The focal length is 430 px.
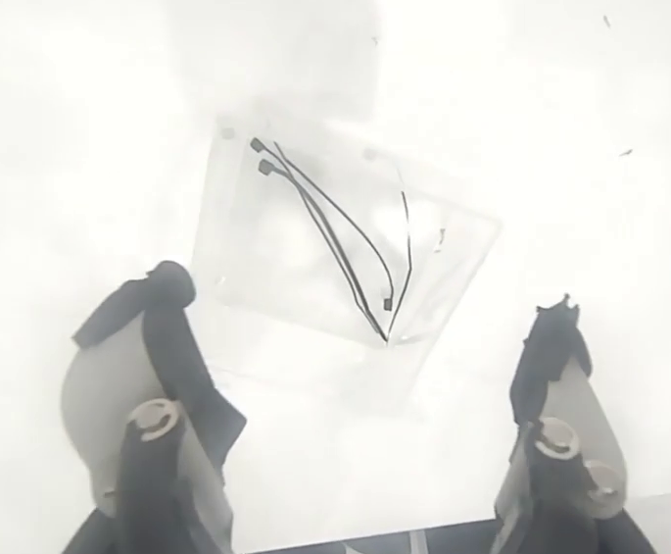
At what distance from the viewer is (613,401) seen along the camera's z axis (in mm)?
225

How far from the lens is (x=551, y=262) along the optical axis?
0.19 metres

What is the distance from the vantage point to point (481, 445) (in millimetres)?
243

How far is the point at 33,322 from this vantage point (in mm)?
212

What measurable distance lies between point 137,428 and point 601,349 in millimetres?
213

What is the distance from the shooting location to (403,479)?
258mm

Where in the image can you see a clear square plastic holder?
(269, 239)

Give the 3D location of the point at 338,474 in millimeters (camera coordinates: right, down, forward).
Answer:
(2, 122, 257)

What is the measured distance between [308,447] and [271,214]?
14.0cm

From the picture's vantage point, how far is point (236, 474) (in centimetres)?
25.8

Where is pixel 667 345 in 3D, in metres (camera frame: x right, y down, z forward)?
(0.168, 0.036, 0.207)

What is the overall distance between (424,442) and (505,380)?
6.1 cm

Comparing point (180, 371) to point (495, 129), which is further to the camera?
point (495, 129)

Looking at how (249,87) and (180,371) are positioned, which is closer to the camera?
(180,371)

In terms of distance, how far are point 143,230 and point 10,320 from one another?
8.4 cm

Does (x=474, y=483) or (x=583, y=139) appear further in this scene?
(x=474, y=483)

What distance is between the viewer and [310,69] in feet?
0.52

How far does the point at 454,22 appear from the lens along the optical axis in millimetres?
151

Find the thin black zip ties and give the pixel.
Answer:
(332, 237)
